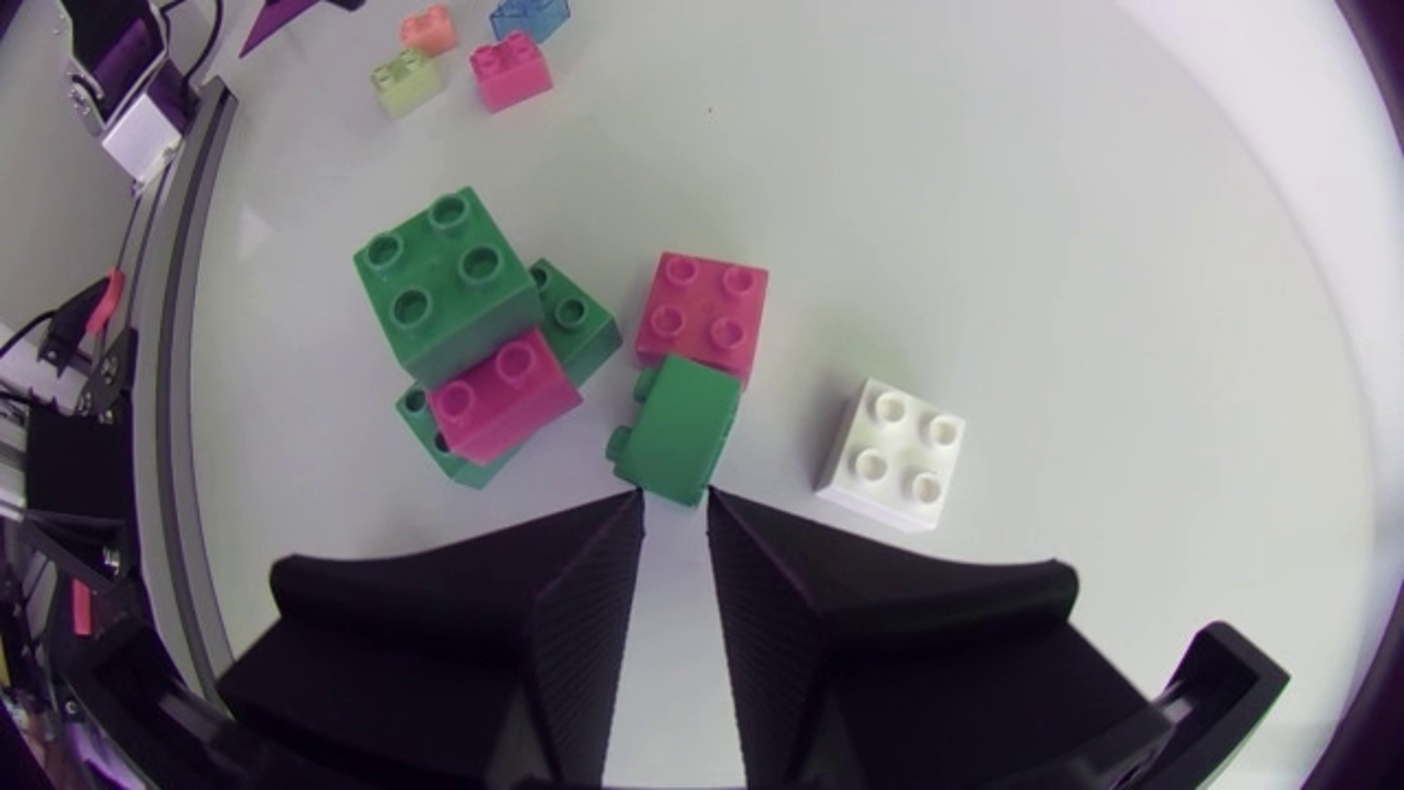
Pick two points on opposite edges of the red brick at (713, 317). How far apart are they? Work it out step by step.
Real size ≈ 3.1 cm
Endpoints: (646, 304), (758, 326)
Size in the image = √((758 − 646)² + (326 − 304)²) = 114 px
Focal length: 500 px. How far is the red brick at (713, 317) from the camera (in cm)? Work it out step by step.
Distance from the camera = focal length × real size / size in the image = 500 × 3.1 / 114 = 13.6 cm
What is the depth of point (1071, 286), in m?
0.155
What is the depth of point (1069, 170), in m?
0.178
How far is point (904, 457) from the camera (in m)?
0.117
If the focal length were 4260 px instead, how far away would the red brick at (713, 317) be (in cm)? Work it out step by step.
Distance from the camera = focal length × real size / size in the image = 4260 × 3.1 / 114 = 115.8 cm
